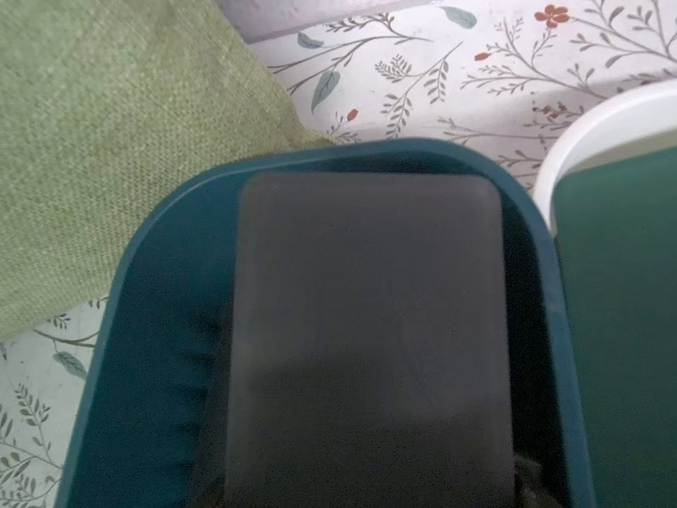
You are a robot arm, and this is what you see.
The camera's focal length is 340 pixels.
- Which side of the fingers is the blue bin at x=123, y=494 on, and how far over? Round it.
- Left: 10cm.
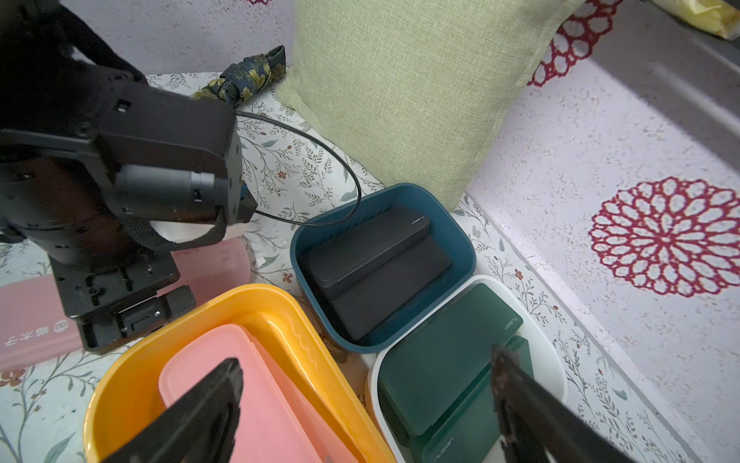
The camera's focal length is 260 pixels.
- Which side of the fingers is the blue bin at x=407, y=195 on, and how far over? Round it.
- Right: 6cm.
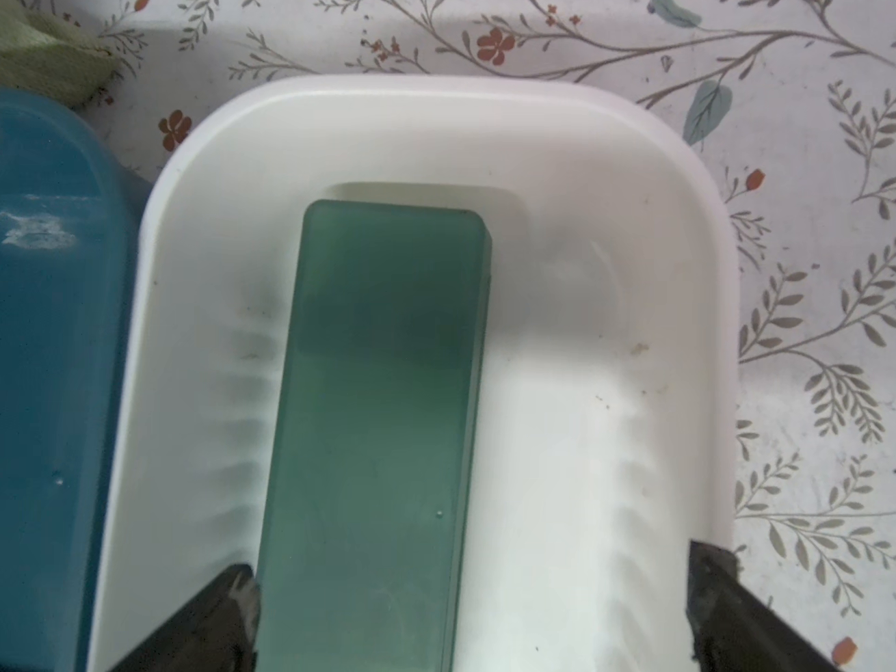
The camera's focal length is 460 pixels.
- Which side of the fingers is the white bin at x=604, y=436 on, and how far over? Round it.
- Right: 5cm.
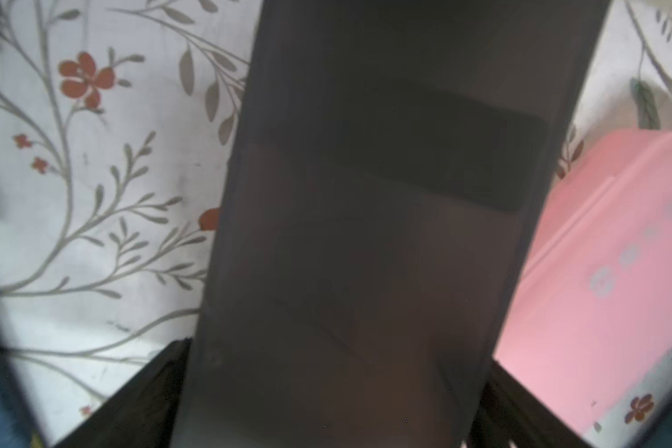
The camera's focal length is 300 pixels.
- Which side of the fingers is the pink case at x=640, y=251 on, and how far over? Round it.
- Right: 11cm.
